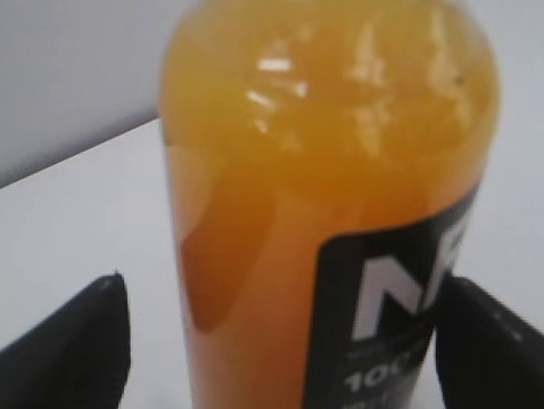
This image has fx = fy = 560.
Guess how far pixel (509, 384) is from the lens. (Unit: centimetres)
That's 8.9 cm.
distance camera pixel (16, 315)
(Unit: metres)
Roughly 0.192 m from the viewpoint.
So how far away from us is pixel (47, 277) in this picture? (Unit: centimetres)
About 20.4 cm from the camera.
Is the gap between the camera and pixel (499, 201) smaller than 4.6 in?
No.
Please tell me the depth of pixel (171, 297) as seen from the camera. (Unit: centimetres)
Looks like 20.4 cm.
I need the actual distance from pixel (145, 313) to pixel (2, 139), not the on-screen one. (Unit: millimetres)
It's about 109 mm.
